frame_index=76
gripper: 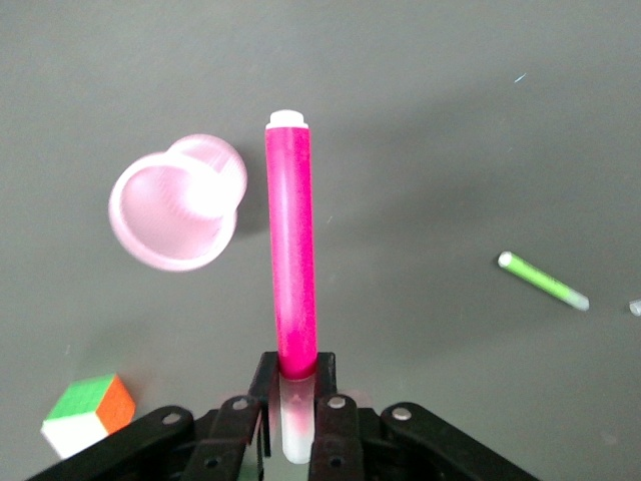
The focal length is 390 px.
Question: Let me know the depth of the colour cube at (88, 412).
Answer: 0.425 m

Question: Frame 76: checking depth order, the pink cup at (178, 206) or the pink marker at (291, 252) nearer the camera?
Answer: the pink marker

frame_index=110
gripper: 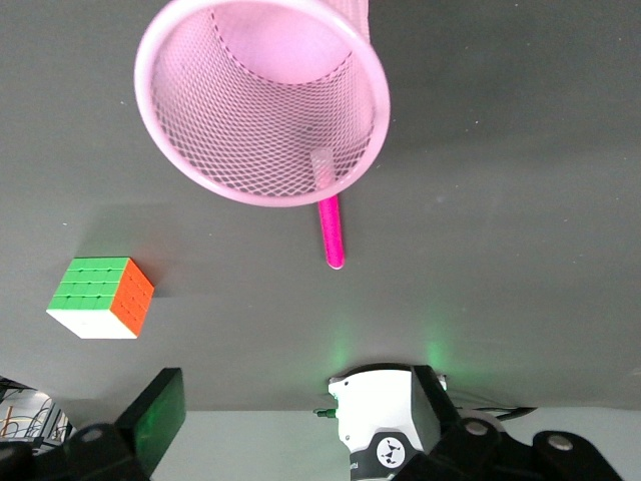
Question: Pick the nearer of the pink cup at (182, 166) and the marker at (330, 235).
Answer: the pink cup

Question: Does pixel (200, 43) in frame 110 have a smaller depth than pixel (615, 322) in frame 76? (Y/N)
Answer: Y

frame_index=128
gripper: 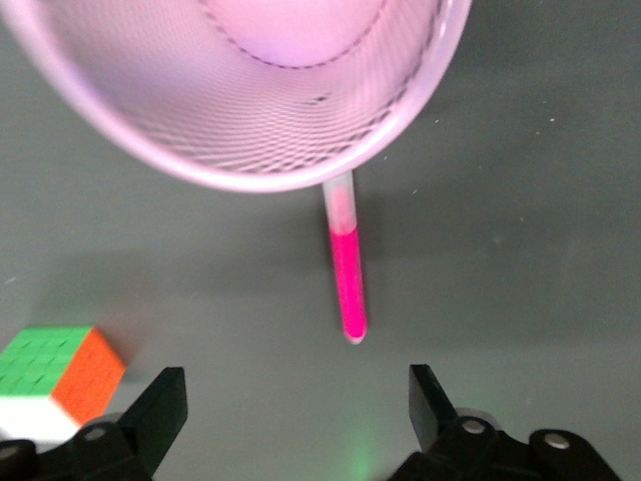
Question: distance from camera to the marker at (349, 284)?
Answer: 0.241 m

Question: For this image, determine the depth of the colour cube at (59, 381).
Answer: 0.264 m

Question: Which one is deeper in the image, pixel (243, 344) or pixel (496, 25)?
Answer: pixel (243, 344)

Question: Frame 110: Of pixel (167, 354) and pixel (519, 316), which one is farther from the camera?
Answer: pixel (167, 354)

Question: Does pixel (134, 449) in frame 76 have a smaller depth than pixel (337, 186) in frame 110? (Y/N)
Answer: Y

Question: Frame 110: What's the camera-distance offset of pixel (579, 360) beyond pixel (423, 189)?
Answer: 0.249 m

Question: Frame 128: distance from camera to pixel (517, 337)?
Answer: 0.278 m

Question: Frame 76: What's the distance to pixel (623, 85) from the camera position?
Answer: 0.364 m

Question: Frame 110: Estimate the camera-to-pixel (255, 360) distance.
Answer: 0.584 m

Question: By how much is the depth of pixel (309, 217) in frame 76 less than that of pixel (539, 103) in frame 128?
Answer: 0.040 m

